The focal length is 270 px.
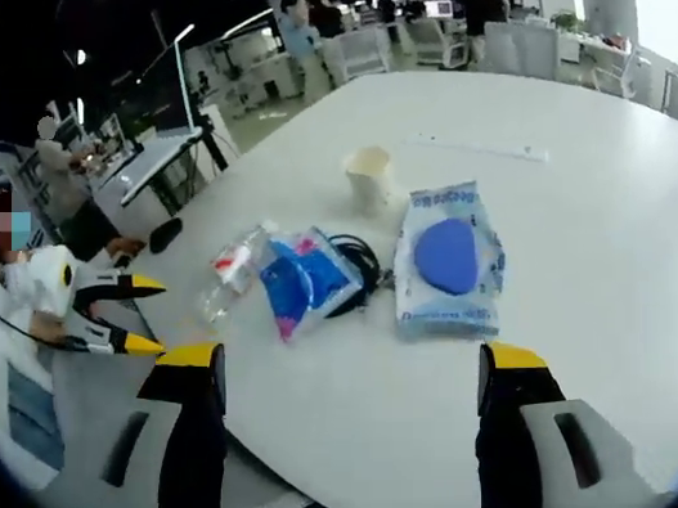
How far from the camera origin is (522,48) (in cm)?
91.0

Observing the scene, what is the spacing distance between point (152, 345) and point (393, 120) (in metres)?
0.665

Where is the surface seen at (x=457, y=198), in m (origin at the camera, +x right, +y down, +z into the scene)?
(0.163, -0.073, 0.343)

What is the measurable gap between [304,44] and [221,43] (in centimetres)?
231.6

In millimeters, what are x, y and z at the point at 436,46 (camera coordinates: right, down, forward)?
(993, -2072, 2028)

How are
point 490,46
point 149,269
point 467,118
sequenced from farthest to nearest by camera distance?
1. point 490,46
2. point 467,118
3. point 149,269

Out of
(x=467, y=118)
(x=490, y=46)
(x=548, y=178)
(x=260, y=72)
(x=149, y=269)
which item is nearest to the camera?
(x=548, y=178)

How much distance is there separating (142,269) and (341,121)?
0.635m

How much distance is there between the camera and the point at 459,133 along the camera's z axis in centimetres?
49.0

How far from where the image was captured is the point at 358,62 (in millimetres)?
2401

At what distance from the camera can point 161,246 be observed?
507 millimetres

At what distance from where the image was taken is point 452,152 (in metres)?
0.452

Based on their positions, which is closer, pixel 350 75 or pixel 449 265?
pixel 449 265

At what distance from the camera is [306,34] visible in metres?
2.592

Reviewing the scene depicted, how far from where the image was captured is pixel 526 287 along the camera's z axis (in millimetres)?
252

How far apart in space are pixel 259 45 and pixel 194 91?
1478mm

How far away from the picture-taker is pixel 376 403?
0.755 ft

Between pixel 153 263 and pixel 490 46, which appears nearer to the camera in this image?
pixel 153 263

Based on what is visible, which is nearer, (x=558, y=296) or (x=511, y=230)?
(x=558, y=296)

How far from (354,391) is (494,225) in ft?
0.881

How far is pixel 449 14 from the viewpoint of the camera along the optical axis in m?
2.126

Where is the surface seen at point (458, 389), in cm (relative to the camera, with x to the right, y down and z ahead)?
(10.9, 12.9, 21.4)

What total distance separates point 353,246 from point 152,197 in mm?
1831
